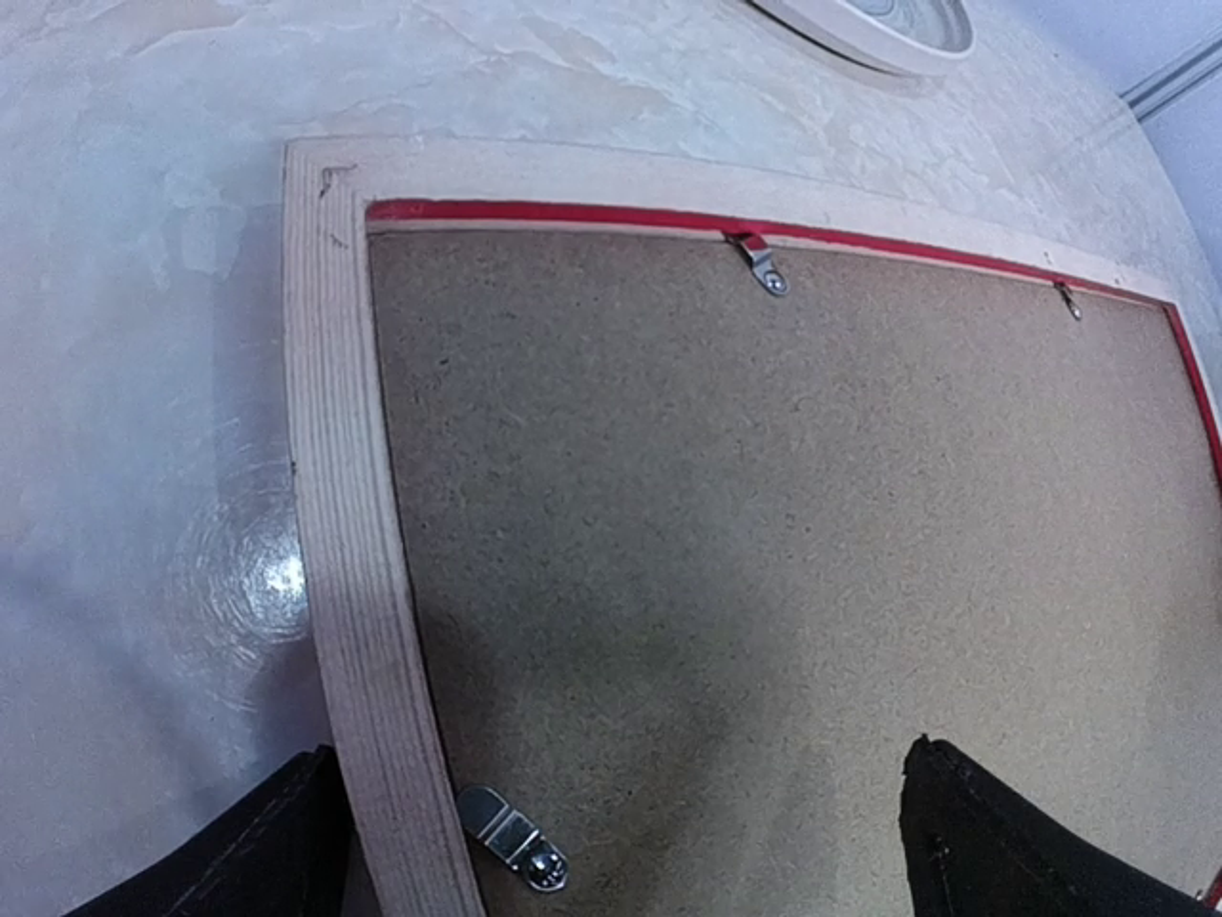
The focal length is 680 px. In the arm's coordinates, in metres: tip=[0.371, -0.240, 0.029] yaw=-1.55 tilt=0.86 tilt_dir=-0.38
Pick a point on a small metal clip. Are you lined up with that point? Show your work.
Small metal clip: pixel (489, 820)
Spot straight below the gripper: (591, 782)
Gap right in the picture: about -0.018 m
Gap up in the picture: about -0.005 m
Picture right, in the arm's axes = (cos(yaw), sin(yaw)) = (cos(-1.55), sin(-1.55)) = (0.021, -1.000)
Picture up, in the arm's axes = (-sin(yaw), cos(yaw)) = (1.000, 0.021)
Move = gap right * picture right + gap up * picture up = -0.018 * (0.021, -1.000) + (-0.005) * (1.000, 0.021) = (-0.005, 0.018) m
Goal = tip + move = (0.371, -0.240) + (-0.005, 0.018) = (0.366, -0.222) m
Length of the move = sqrt((-0.005)^2 + 0.018^2) = 0.019 m
Lined up (within 0.02 m)? 0.019 < 0.02, so yes
